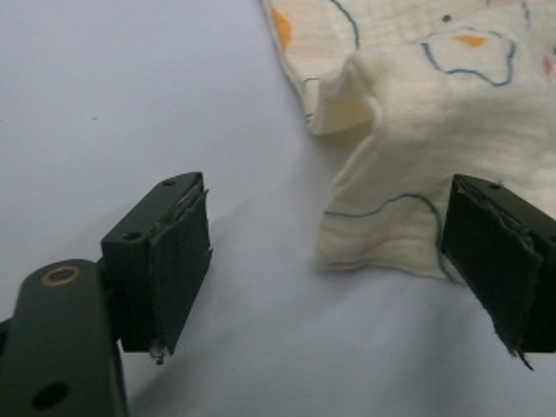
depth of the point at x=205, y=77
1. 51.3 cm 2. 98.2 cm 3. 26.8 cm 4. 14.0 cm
4
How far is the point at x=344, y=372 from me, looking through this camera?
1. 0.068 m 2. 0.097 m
2
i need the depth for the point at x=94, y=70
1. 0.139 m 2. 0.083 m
1
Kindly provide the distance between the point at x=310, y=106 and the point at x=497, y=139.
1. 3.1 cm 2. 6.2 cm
2
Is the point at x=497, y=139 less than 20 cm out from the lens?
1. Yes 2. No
1
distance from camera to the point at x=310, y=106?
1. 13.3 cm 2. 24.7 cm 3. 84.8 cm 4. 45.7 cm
1
